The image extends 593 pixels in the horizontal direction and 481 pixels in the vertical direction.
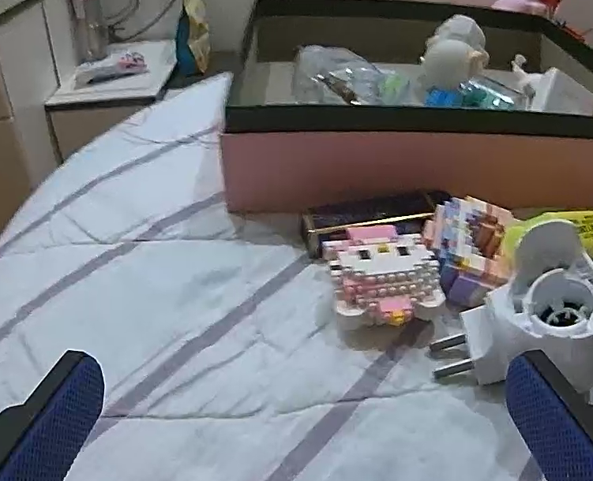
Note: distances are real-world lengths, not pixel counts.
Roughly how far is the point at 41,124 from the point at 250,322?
1077 millimetres

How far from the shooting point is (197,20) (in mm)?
1140

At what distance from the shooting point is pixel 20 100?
0.929m

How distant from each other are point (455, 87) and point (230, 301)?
238mm

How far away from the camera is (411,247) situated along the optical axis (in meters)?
0.192

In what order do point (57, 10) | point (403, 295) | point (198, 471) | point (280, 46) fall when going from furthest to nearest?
point (57, 10)
point (280, 46)
point (403, 295)
point (198, 471)

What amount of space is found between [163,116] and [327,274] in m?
0.194

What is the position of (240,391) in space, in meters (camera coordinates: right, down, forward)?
(-0.020, 0.054, 0.168)

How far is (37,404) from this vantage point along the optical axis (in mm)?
84

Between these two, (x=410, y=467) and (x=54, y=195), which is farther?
(x=54, y=195)

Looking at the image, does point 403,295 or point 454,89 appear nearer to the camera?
point 403,295

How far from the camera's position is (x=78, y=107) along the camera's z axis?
1039 millimetres

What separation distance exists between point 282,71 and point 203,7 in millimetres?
1003

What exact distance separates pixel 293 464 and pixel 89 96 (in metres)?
1.104

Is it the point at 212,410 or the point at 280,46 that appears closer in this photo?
the point at 212,410

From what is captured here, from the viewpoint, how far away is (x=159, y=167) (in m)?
0.281

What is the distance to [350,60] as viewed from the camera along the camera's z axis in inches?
10.03

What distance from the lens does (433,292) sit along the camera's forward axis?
18.5 cm

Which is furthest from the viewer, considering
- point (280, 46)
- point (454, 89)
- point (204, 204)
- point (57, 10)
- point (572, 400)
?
point (57, 10)

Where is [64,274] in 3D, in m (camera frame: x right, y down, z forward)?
(-0.108, 0.017, 0.209)

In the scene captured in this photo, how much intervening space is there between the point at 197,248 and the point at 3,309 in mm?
97

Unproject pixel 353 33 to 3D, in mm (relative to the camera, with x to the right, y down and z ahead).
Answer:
(51, -184, 404)

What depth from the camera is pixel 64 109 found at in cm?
104.3
